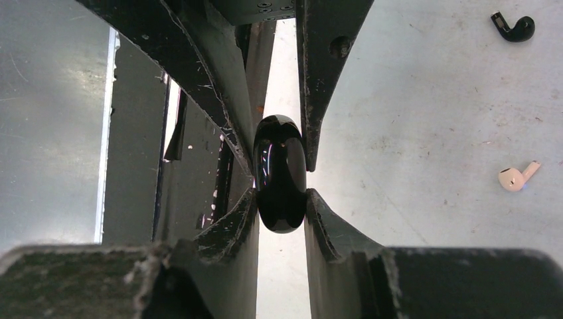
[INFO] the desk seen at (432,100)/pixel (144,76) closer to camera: the desk seen at (432,100)
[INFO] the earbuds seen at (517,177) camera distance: 21.7cm
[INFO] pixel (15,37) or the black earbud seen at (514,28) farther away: pixel (15,37)
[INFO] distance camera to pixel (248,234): 9.2cm
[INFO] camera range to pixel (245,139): 13.3cm
